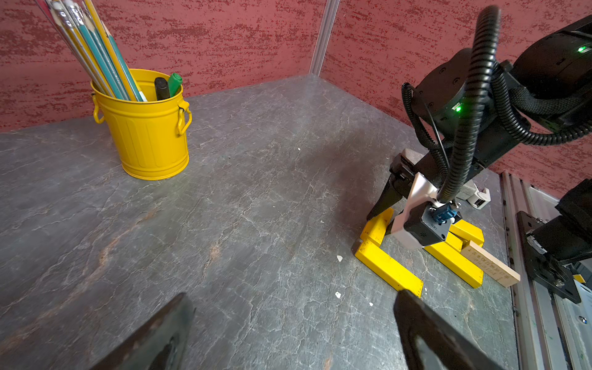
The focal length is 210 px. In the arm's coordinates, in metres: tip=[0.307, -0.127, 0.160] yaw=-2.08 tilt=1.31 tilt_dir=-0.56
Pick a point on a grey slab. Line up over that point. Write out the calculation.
Grey slab: pixel (237, 233)
Spot straight below the gripper: (259, 366)
Gap right in the picture ≈ -0.048 m
Gap up in the picture ≈ 0.133 m
Picture right, in the arm's axes = (cos(yaw), sin(yaw)) = (cos(-2.08), sin(-2.08)) = (-0.487, -0.873)
Picture up, in the arm's axes = (-sin(yaw), cos(yaw)) = (0.873, -0.487)
Move = gap right * picture right + gap up * picture up = -0.048 * (-0.487, -0.873) + 0.133 * (0.873, -0.487) = (0.139, -0.023) m
Goal = tip + move = (0.307, -0.127) + (0.139, -0.023) = (0.446, -0.150) m
Length of the move = sqrt(0.139^2 + (-0.023)^2) = 0.141 m
Lined up already (within 0.02 m)? 0.141 >= 0.02, so no
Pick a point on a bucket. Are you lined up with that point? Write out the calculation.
Bucket: pixel (149, 126)
Spot straight below the gripper: (259, 366)
Gap right in the picture ≈ -0.172 m
Gap up in the picture ≈ 0.199 m
Picture right, in the arm's axes = (cos(yaw), sin(yaw)) = (cos(-2.08), sin(-2.08)) = (-0.487, -0.873)
Picture up, in the arm's axes = (-sin(yaw), cos(yaw)) = (0.873, -0.487)
Move = gap right * picture right + gap up * picture up = -0.172 * (-0.487, -0.873) + 0.199 * (0.873, -0.487) = (0.257, 0.053) m
Goal = tip + move = (0.307, -0.127) + (0.257, 0.053) = (0.564, -0.074) m
Length of the move = sqrt(0.257^2 + 0.053^2) = 0.262 m
Lined up (within 0.02 m)? 0.262 >= 0.02, so no
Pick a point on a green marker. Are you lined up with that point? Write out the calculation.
Green marker: pixel (175, 80)
Spot straight below the gripper: (259, 366)
Gap right in the picture ≈ -0.156 m
Gap up in the picture ≈ 0.253 m
Picture right, in the arm's axes = (cos(yaw), sin(yaw)) = (cos(-2.08), sin(-2.08)) = (-0.487, -0.873)
Picture up, in the arm's axes = (-sin(yaw), cos(yaw)) = (0.873, -0.487)
Move = gap right * picture right + gap up * picture up = -0.156 * (-0.487, -0.873) + 0.253 * (0.873, -0.487) = (0.297, 0.013) m
Goal = tip + move = (0.307, -0.127) + (0.297, 0.013) = (0.604, -0.114) m
Length of the move = sqrt(0.297^2 + 0.013^2) = 0.297 m
Lined up (within 0.02 m)? 0.297 >= 0.02, so no
